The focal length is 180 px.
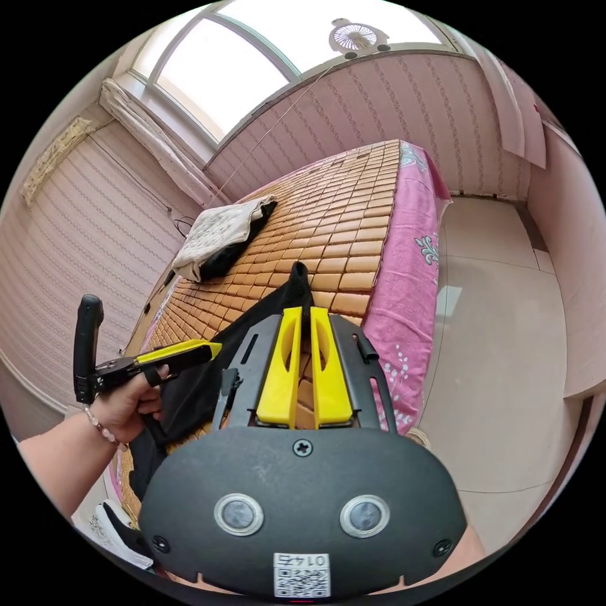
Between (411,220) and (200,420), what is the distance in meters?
0.66

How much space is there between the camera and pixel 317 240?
41.3cm

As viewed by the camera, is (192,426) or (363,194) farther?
(363,194)

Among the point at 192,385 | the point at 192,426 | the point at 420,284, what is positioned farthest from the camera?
the point at 192,385

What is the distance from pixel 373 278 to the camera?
0.28 meters

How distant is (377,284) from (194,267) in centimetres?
69.9

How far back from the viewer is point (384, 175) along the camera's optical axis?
0.41 metres

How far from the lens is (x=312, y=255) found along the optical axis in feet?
1.30

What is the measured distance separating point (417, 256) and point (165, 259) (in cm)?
265.1

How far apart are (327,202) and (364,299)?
370 millimetres

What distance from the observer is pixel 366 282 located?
11.36 inches

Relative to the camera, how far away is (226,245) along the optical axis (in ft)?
1.95

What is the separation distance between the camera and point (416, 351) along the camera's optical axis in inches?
9.41

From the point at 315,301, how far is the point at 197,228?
2.552ft

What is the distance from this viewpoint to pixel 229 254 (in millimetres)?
602

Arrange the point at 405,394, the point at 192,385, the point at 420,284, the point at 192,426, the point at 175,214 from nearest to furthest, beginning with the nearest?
the point at 405,394 → the point at 420,284 → the point at 192,426 → the point at 192,385 → the point at 175,214

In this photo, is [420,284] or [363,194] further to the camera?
[363,194]

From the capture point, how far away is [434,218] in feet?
1.09

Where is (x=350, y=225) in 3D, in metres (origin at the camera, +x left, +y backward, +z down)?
(-0.106, -0.376, -0.193)

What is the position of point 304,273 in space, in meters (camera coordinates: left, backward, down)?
(0.000, -0.359, -0.073)

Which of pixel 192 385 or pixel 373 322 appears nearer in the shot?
pixel 373 322

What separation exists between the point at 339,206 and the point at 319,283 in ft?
0.84

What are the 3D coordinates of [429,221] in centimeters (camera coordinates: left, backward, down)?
(-29.4, -32.2, -20.4)
